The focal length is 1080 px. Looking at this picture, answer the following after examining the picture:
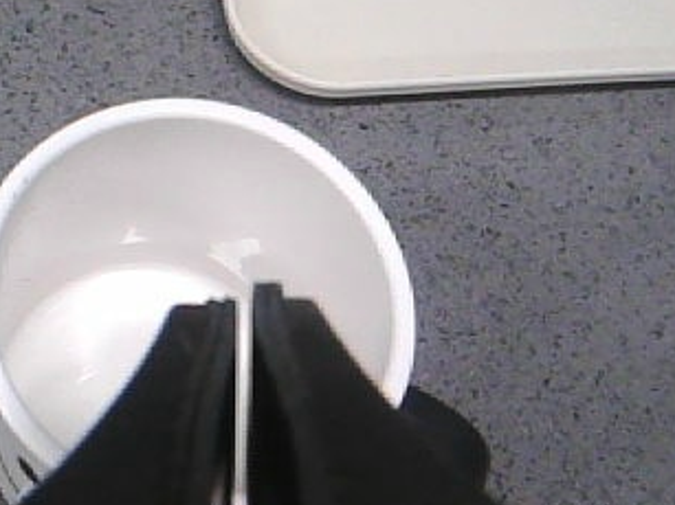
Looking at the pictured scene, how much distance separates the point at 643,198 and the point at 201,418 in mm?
314

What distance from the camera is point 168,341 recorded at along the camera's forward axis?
0.105m

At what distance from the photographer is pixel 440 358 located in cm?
33.4

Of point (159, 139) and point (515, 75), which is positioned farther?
point (515, 75)

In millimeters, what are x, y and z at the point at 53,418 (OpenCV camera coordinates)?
(-75, 43, 287)

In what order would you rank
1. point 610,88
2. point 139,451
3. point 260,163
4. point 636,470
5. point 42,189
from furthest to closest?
point 610,88, point 636,470, point 260,163, point 42,189, point 139,451

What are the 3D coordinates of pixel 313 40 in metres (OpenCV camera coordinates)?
(-0.008, -0.073, 0.370)

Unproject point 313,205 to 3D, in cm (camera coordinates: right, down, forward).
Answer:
(-0.6, -1.1, 25.9)

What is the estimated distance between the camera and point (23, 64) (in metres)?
0.335

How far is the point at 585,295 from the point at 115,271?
15.3 centimetres

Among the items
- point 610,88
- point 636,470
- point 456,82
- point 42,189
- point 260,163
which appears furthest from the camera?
point 610,88

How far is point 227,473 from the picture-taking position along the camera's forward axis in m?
0.099

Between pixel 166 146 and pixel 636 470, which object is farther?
pixel 636 470

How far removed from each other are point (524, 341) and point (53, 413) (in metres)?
0.144

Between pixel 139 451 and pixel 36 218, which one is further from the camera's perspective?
pixel 36 218

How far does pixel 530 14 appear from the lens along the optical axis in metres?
0.403

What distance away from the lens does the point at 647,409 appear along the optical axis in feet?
1.138

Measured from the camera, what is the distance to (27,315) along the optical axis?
0.915 feet

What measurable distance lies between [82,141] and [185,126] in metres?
0.025

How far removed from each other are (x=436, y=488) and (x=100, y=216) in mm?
200

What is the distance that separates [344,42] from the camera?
37.3 centimetres

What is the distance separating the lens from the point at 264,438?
10.1 centimetres
